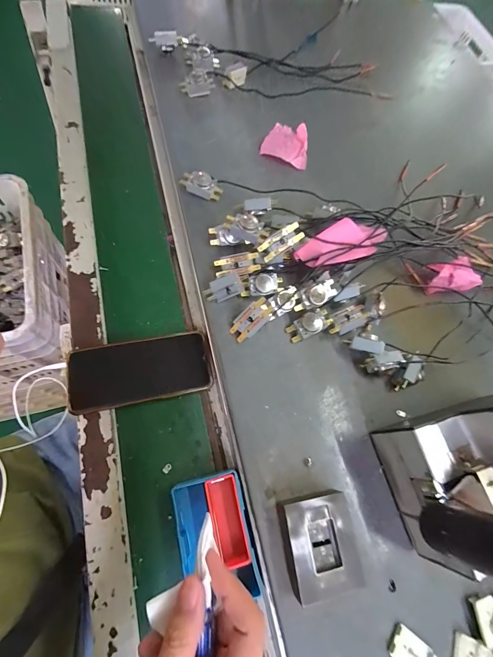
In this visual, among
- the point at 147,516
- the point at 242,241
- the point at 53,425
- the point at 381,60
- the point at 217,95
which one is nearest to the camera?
the point at 147,516

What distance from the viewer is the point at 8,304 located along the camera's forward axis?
57.4 centimetres

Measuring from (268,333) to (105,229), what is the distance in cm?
28.6

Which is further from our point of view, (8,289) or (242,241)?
(8,289)

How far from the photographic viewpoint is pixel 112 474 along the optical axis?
0.33m

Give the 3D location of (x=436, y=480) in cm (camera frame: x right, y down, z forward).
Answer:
(17.3, 13.9, 27.1)

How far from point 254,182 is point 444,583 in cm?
57.8

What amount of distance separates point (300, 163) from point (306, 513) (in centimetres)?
51.9

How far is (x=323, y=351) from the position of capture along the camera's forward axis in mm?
391

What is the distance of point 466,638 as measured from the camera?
0.29 meters

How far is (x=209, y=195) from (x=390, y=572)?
50.9 centimetres

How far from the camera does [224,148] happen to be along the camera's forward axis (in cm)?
49.4

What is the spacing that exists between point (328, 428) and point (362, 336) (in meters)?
0.12

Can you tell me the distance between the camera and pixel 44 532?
1.090 feet

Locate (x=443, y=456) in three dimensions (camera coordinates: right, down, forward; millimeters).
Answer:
(187, 121, 282)

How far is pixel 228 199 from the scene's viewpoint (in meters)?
0.44

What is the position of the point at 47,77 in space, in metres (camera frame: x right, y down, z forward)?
(-0.360, -0.453, 0.538)

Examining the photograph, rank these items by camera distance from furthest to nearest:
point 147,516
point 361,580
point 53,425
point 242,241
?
point 53,425 > point 242,241 > point 147,516 > point 361,580

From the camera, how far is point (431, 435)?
28.7 cm

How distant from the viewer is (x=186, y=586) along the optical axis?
18.2 cm

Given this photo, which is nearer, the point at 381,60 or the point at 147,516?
the point at 147,516

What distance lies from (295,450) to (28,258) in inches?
21.86
